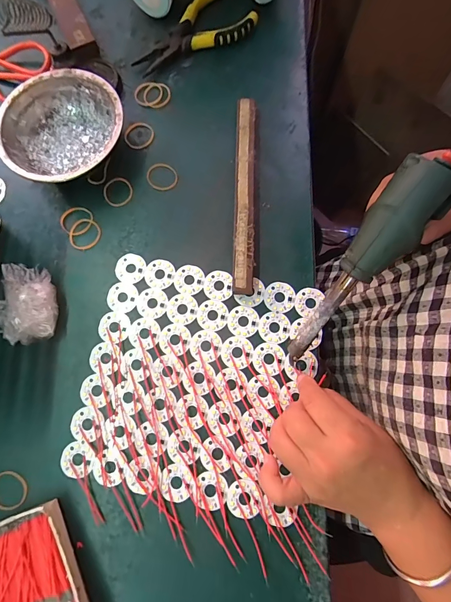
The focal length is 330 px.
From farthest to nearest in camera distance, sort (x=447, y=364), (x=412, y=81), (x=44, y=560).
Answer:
1. (x=412, y=81)
2. (x=44, y=560)
3. (x=447, y=364)

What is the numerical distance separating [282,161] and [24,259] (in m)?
0.292

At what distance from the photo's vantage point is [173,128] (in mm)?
372

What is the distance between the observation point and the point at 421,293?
0.796 ft

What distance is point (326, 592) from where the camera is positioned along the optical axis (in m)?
0.269

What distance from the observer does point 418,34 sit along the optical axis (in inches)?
28.39

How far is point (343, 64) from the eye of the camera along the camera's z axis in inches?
31.26

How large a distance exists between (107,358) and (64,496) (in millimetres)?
124

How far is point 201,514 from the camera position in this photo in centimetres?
28.2

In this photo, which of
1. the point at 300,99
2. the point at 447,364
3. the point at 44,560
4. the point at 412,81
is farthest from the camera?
the point at 412,81

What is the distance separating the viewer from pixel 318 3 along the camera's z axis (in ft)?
2.153

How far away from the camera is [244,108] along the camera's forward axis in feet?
1.173

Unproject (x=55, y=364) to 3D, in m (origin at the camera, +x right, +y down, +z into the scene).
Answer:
(-0.165, 0.062, 0.320)

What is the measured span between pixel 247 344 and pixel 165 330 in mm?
81

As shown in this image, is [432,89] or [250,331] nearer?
[250,331]

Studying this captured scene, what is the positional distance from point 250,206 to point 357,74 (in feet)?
2.412

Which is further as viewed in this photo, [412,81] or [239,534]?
[412,81]

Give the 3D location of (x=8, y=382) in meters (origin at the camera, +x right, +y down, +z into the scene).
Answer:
(-0.209, 0.079, 0.316)

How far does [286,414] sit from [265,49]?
41.0 centimetres

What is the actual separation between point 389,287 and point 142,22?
0.421 meters

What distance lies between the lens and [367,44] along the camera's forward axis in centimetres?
74.9

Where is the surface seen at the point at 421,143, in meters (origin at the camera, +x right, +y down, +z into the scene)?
(0.501, -0.403, 0.843)

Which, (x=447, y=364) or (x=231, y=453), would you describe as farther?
(x=231, y=453)
